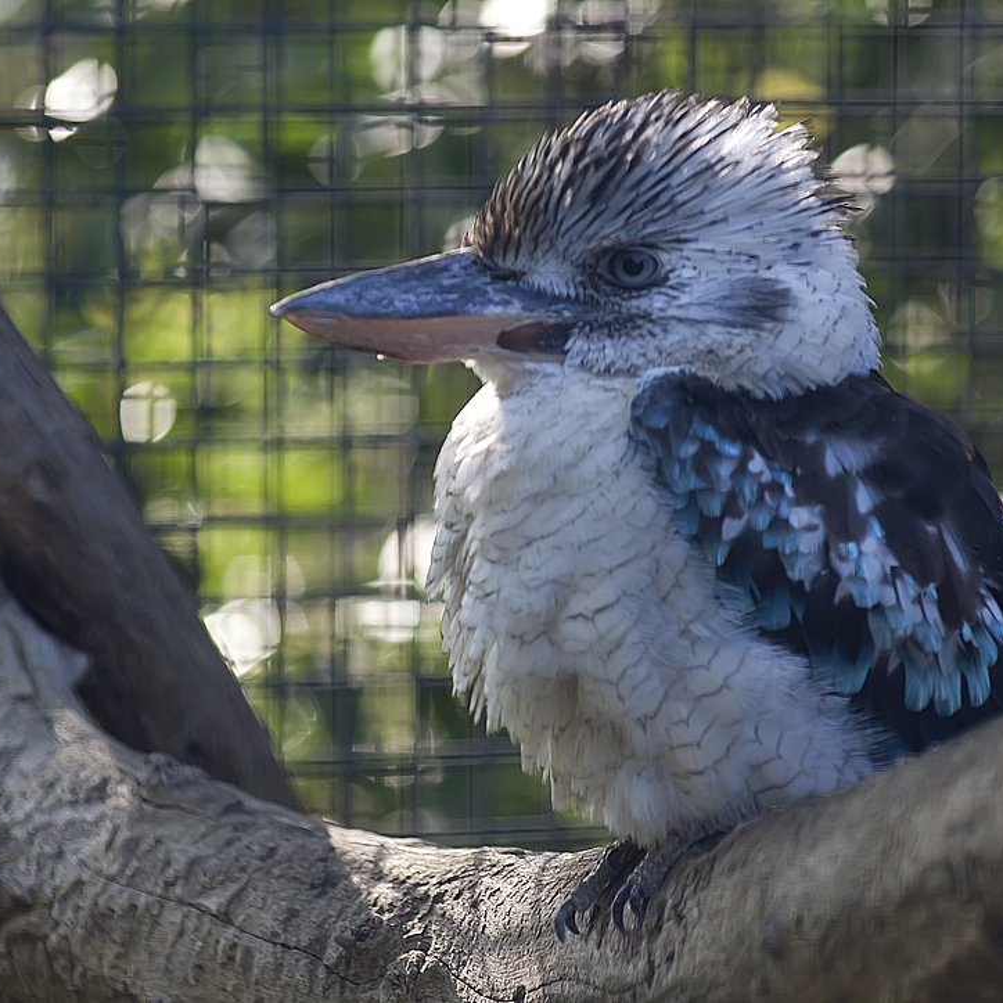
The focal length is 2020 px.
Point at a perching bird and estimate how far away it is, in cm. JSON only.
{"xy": [696, 486], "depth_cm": 52.1}
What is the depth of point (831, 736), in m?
0.528
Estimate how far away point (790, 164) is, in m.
0.574
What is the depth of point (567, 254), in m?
0.572
